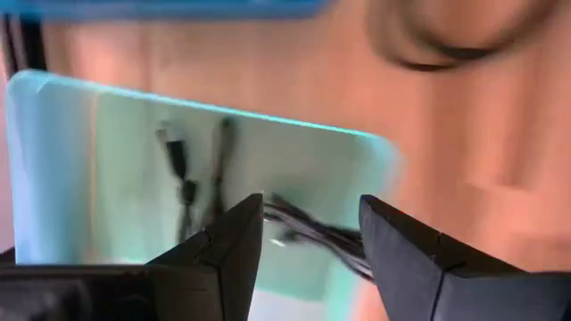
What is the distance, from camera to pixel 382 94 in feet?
0.74

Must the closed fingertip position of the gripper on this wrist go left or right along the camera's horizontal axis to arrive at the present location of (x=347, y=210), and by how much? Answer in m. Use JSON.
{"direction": "right", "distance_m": 0.042}

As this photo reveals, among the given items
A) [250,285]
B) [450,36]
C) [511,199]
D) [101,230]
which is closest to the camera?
[250,285]

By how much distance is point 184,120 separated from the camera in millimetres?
246

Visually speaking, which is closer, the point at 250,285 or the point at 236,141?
the point at 250,285

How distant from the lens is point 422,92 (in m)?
0.22

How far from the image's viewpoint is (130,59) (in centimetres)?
24.1

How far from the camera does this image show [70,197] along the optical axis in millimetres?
251

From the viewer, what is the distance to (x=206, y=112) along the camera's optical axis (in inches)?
9.55

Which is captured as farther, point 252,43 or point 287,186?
point 287,186

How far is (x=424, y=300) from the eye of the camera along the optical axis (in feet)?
0.22

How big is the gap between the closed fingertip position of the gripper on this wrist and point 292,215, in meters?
0.12

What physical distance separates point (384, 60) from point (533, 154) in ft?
0.46

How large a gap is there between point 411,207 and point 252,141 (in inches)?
5.74

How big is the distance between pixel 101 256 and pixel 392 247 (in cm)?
30.0

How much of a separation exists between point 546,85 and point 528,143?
44mm

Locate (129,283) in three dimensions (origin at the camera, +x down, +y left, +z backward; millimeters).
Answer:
(14, 19, -34)

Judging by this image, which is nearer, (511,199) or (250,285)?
(250,285)

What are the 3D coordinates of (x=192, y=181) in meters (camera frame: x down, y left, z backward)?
(0.016, 0.085, -0.257)

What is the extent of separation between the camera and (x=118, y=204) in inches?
10.60

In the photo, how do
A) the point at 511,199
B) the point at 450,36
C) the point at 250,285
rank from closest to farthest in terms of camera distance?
the point at 250,285 < the point at 450,36 < the point at 511,199

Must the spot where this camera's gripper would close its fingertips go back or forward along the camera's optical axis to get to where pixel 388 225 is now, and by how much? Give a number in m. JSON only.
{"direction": "back", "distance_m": 0.028}

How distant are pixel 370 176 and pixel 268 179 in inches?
3.38

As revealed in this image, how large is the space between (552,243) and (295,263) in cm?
21.6

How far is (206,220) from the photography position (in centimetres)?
26.2

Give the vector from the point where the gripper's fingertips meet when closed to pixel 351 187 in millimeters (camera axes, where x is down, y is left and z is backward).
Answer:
(2, -44, -135)

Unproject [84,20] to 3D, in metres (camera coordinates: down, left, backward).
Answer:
(-0.119, 0.169, -0.237)
